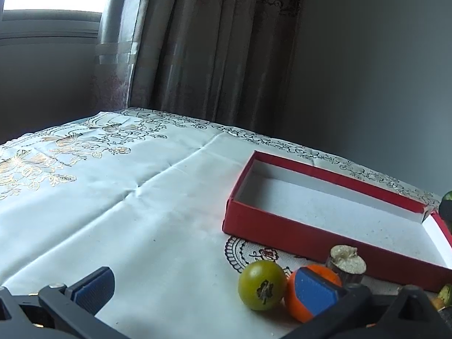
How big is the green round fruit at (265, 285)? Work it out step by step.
True size ≈ 3.1 cm
Opposite edges: (238, 282), (285, 288)
Apparent size = sqrt((285 - 238)^2 + (288 - 282)^2) = 47 px
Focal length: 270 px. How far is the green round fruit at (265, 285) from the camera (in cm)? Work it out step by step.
Depth = focal length * true size / apparent size = 270 * 3.1 / 47 = 17.8 cm
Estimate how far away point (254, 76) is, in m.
1.120
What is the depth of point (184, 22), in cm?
66.0
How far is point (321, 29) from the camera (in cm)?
101.8
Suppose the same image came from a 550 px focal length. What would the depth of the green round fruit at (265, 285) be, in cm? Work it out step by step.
Depth = focal length * true size / apparent size = 550 * 3.1 / 47 = 36.3 cm
